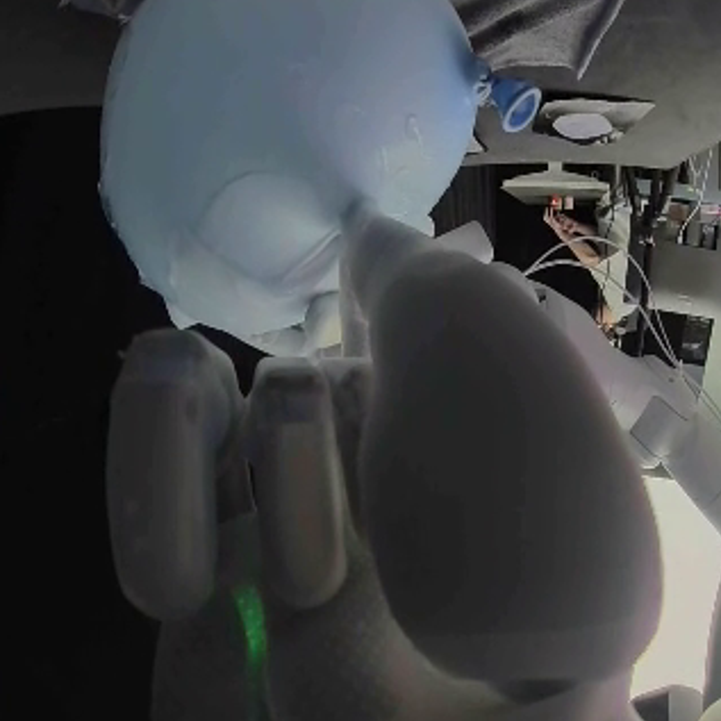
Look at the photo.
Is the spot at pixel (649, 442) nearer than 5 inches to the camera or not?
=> no
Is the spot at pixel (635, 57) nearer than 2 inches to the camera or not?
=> no
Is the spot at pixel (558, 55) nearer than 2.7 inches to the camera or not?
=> no
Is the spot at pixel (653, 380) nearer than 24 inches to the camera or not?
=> yes
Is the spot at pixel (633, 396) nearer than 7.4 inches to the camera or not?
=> no
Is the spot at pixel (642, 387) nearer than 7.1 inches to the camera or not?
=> no
